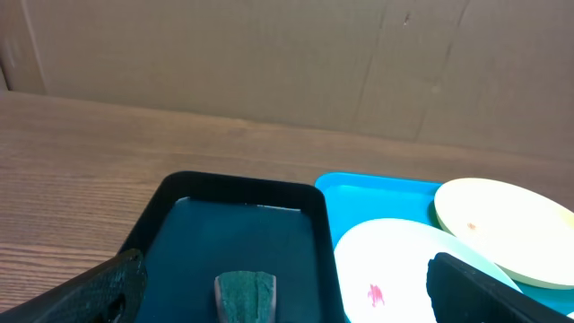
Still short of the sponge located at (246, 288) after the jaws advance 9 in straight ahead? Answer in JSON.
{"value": false}

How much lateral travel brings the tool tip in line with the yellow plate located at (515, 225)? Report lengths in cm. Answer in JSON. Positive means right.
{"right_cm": 31.2}

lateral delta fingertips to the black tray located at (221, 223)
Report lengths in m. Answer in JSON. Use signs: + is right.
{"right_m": -0.075}

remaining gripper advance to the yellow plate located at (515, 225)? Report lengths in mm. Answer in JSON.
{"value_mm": 247}

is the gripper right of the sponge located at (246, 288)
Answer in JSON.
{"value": true}

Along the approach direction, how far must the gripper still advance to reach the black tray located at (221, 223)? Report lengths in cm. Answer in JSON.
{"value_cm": 19.8}

